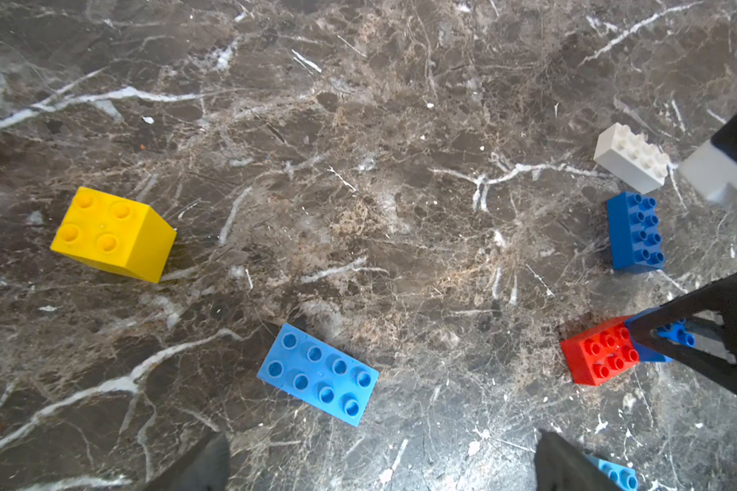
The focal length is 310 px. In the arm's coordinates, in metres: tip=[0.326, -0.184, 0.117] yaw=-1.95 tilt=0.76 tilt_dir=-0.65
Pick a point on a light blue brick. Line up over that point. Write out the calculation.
Light blue brick: pixel (318, 374)
Where the gripper would land: (344, 410)
Offset right in the image ≈ -0.015 m
Offset up in the image ≈ 0.019 m
Image right, in the arm's axes = (cos(yaw), sin(yaw)) = (cos(-1.95), sin(-1.95)) = (-0.370, -0.929)
Image up, in the arm's axes = (-sin(yaw), cos(yaw)) = (0.929, -0.370)
Move = offset right × image right + offset up × image up = -0.015 × (-0.370, -0.929) + 0.019 × (0.929, -0.370) = (0.023, 0.007) m
Goal = tip + move = (0.326, -0.184) + (0.023, 0.007) = (0.349, -0.177) m
Distance to move = √(0.023² + 0.007²) = 0.024 m
Lined up before the move (within 0.02 m)? 0.024 ≥ 0.02, so no
